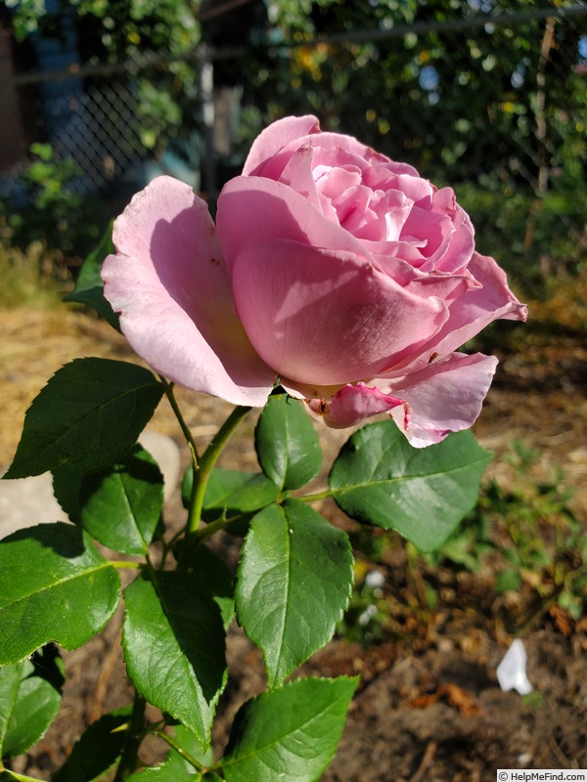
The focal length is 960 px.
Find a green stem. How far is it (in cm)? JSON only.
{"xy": [204, 476], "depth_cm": 28.9}
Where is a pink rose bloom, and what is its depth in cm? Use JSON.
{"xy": [314, 286], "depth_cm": 23.8}
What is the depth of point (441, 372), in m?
0.254
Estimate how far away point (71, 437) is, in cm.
27.3
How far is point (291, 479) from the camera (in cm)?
31.3
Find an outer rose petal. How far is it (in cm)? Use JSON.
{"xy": [180, 296], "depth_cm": 25.5}
